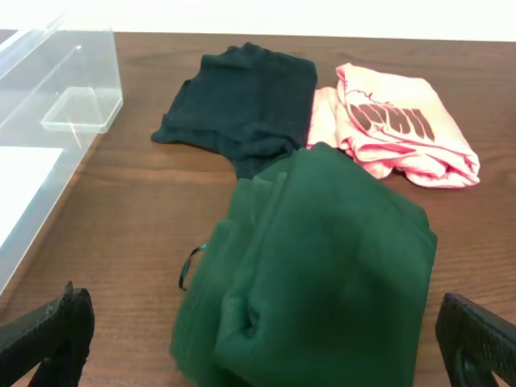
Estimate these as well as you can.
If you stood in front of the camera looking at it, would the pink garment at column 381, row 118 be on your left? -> yes
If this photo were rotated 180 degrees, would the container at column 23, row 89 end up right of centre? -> yes
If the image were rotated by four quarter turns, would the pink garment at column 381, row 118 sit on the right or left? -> right
